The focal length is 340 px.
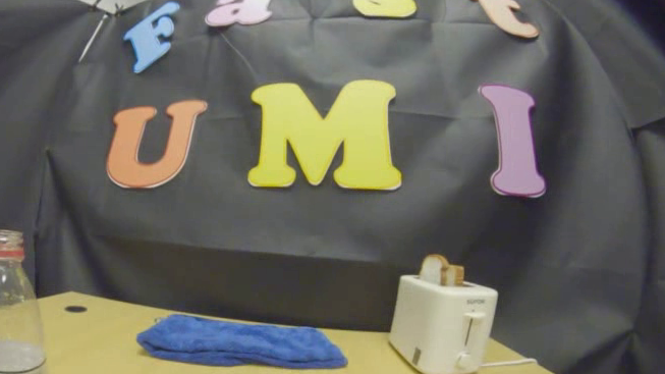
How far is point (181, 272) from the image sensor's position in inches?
31.40

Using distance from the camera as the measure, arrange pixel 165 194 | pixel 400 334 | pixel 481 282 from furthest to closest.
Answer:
pixel 165 194, pixel 481 282, pixel 400 334

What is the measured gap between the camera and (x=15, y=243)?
14.7cm

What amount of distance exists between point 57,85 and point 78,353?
116.5cm

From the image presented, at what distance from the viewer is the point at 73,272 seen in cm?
82.6

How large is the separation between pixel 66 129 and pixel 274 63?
0.77 meters

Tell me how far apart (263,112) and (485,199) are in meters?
0.60

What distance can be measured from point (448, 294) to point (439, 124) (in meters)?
0.48

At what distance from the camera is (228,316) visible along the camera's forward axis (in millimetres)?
777

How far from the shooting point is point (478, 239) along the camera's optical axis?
74.9cm

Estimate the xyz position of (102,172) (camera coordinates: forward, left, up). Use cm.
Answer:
(88.8, 70.2, 9.3)

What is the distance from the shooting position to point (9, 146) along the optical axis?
72.2 cm

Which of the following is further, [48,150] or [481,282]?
[48,150]

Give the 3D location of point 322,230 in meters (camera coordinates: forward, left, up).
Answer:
(0.791, 0.023, -0.115)

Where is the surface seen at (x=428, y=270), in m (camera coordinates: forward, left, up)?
(0.648, -0.200, -0.174)

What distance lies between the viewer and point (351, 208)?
796 millimetres

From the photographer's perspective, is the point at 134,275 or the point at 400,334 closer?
the point at 400,334

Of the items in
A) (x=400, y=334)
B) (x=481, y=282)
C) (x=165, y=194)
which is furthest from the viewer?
(x=165, y=194)

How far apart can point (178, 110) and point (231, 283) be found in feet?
1.99

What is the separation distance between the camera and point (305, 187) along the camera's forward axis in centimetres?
82.1

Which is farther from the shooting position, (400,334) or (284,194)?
(284,194)

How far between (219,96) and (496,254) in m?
0.87

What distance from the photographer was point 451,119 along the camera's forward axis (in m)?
0.81
